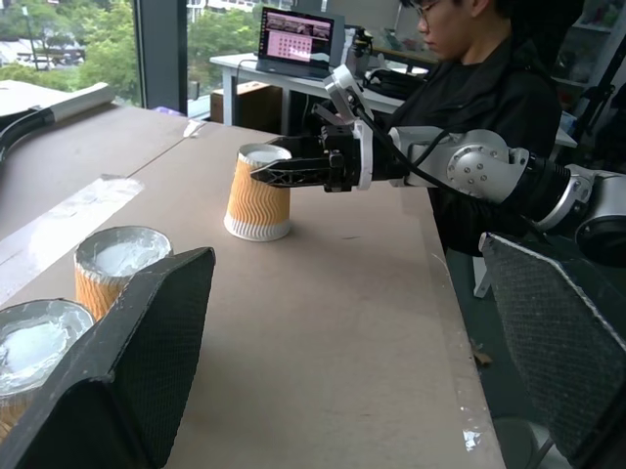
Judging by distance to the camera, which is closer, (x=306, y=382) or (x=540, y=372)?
(x=540, y=372)

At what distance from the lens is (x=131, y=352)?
0.199 ft

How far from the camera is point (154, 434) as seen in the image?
0.216ft

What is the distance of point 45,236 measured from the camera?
349 millimetres

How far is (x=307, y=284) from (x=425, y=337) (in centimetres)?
11.0

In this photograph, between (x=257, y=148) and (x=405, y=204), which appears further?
(x=405, y=204)

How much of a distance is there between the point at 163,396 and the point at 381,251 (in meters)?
0.360

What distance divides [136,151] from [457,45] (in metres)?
0.688

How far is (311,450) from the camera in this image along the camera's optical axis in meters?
0.221

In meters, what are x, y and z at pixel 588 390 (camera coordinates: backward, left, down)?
(-0.063, -0.045, 0.026)

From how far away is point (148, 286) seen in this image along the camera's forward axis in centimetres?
7.1

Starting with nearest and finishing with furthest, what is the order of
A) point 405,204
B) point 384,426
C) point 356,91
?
point 384,426 < point 356,91 < point 405,204

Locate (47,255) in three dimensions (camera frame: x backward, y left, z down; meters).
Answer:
(-0.328, 0.229, 0.018)

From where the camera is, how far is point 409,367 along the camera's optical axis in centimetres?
28.5

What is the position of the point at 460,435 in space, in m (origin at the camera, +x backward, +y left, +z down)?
(-0.243, -0.093, 0.128)

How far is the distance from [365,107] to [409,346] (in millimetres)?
206

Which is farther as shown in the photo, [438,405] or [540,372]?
[438,405]

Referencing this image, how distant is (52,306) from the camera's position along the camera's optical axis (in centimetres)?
17.8

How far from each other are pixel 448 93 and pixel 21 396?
2.928 feet

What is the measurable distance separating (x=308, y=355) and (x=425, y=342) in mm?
98

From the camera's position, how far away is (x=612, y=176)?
0.347m

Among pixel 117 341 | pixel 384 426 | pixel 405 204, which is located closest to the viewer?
pixel 117 341

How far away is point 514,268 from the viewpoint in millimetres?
86
